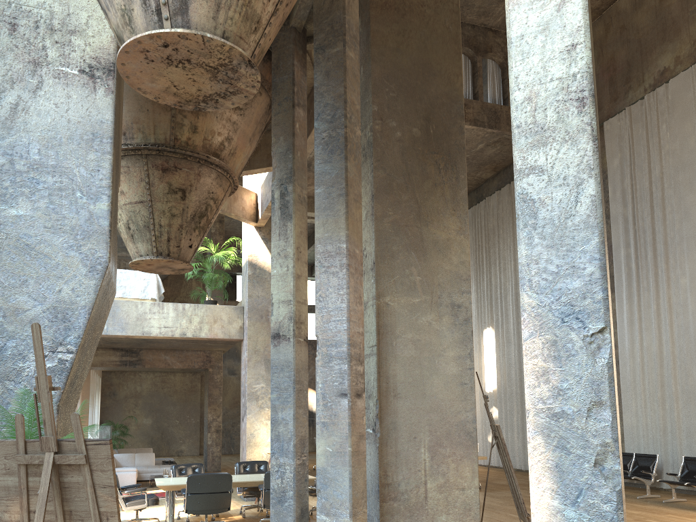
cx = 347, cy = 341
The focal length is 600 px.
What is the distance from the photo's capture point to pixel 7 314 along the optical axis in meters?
4.61

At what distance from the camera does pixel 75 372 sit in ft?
16.5

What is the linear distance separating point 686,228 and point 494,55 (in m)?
6.79

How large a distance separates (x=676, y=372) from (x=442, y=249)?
28.3 feet

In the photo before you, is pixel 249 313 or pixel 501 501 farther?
pixel 249 313

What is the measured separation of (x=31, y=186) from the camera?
4.79 m

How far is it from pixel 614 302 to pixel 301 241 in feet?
33.0

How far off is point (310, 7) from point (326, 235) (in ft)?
11.2

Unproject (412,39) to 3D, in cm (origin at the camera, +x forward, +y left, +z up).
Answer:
(641, -69, 325)

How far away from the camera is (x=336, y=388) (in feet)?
16.1

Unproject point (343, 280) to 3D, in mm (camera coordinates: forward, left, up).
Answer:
(5004, 37, 514)

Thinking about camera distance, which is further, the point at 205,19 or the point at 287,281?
the point at 287,281

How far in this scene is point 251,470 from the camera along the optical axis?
10592mm

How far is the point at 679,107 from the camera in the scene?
40.9 feet

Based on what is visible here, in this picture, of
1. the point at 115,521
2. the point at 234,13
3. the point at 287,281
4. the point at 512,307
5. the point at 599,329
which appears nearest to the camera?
the point at 599,329

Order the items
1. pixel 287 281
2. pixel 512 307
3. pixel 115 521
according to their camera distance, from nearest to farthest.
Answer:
pixel 115 521 < pixel 287 281 < pixel 512 307

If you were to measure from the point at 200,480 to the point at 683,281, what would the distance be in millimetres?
10287

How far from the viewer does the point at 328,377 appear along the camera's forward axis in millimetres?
4968

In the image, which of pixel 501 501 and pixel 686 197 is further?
pixel 686 197

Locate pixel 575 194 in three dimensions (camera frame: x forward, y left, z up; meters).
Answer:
(2.35, -0.89, 0.58)

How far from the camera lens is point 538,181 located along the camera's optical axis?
2416mm

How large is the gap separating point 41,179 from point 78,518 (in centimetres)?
303

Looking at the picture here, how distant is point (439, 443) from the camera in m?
5.92
